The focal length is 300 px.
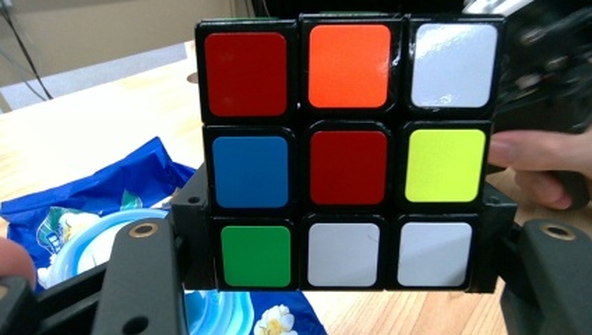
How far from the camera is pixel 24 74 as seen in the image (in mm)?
1184

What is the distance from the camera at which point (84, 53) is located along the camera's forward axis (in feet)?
4.29

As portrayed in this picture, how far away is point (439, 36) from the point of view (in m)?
0.06

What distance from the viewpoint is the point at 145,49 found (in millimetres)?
1497

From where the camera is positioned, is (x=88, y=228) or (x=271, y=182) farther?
(x=88, y=228)

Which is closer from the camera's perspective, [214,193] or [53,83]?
[214,193]

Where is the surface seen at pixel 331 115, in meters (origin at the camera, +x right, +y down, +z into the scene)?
(0.008, -0.011, 0.067)

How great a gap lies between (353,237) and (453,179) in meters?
0.03

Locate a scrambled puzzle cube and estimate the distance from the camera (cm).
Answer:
(345, 150), 6.8 cm

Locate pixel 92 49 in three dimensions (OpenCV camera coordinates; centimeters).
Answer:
(-88.9, -51.7, 132.4)

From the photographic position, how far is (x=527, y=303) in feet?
0.21

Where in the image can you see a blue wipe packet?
(90, 210)

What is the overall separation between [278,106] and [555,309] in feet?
0.20

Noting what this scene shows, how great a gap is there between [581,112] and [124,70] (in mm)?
1709

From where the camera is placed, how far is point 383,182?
7.0cm

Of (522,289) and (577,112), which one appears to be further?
(577,112)

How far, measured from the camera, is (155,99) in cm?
37.8

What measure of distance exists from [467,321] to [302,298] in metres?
0.10

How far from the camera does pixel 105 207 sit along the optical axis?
214 mm
